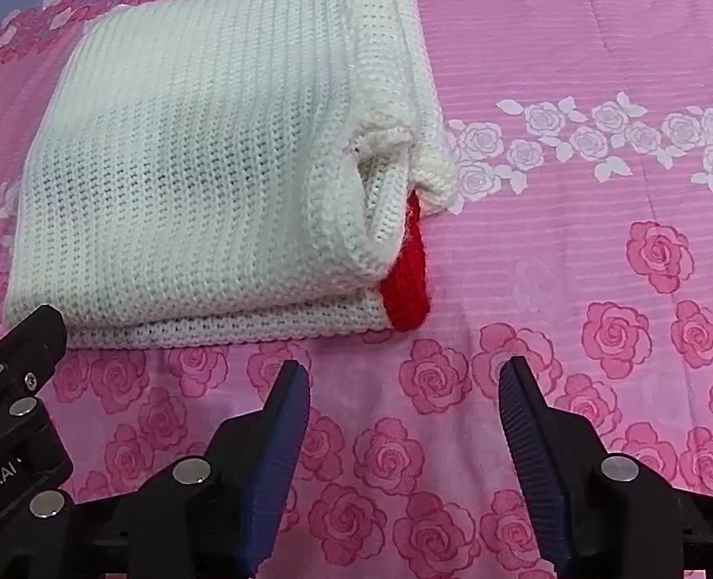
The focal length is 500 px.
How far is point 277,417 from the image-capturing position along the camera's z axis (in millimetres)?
103

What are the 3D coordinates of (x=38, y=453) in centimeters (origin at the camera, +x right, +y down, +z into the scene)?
(-7.9, 4.1, 10.3)

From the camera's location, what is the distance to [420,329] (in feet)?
0.749

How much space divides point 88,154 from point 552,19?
0.308m

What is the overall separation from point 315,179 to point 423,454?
12.0 cm

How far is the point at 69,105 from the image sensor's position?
0.814 ft

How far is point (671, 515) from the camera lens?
0.063 metres

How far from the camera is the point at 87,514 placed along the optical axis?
0.076 metres

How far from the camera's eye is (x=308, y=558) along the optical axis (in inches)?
7.74

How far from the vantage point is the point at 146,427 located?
0.240 m

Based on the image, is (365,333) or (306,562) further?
(365,333)

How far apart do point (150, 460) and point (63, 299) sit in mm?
90

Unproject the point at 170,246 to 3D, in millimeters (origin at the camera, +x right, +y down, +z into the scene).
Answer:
(-84, -18, 218)

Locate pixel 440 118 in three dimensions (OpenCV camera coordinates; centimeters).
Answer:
(4.3, -8.8, 25.1)

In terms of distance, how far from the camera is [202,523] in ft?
0.248

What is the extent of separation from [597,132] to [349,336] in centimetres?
17.9

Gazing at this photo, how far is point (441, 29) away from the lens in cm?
30.8

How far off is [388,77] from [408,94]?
12mm

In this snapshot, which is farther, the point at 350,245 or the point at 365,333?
the point at 365,333

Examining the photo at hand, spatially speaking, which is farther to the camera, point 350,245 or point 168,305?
point 168,305

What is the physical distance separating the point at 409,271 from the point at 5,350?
0.158 meters
